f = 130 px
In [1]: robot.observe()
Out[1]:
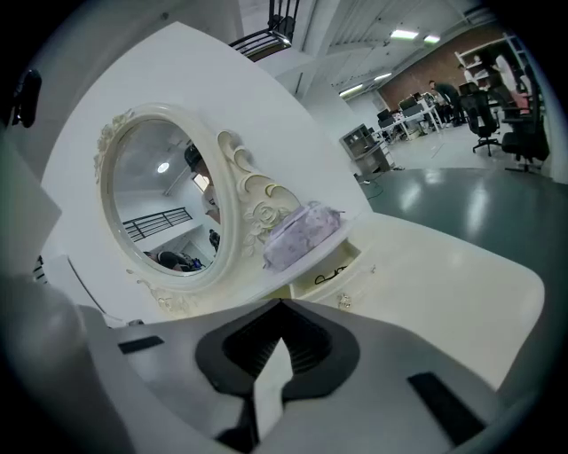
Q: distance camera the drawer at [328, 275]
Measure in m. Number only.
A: 0.262
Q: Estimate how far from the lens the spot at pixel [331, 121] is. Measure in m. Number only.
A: 2.532
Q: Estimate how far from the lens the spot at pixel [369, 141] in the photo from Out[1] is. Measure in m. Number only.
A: 2.684
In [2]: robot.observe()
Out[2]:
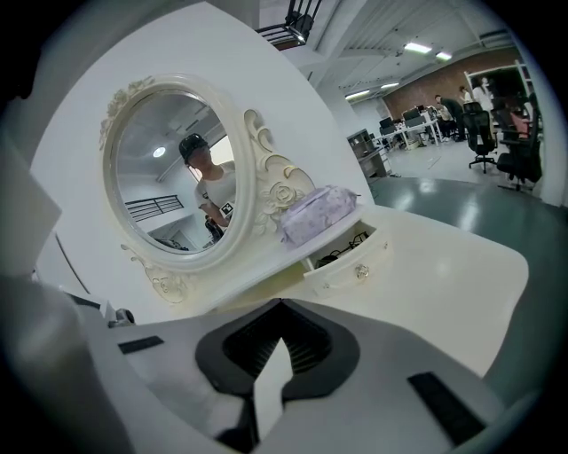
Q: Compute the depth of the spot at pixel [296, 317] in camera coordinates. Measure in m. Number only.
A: 0.082
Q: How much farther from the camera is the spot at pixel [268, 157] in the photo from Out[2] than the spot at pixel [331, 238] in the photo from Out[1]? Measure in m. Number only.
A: 0.056
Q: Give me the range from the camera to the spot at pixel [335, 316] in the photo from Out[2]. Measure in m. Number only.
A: 0.075
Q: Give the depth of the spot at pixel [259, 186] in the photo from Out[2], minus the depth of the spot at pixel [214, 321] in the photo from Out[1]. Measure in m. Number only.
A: 0.252
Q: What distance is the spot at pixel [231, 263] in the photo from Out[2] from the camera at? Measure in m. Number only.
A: 0.374
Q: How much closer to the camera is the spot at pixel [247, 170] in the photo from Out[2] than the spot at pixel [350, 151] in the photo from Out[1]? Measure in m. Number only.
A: 2.430
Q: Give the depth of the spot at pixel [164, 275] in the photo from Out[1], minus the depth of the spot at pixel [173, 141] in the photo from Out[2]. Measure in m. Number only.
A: -2.744
